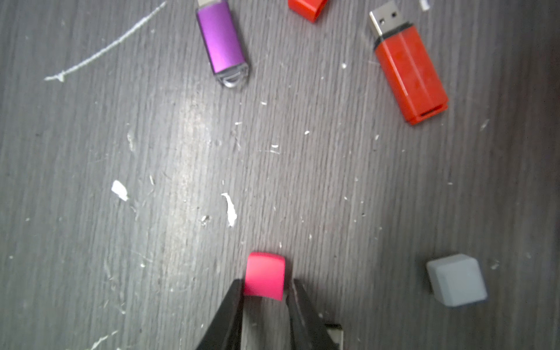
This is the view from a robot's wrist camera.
What width must the gripper clear to close on the small cap @ (x=264, y=270), in cm?

1.8 cm.

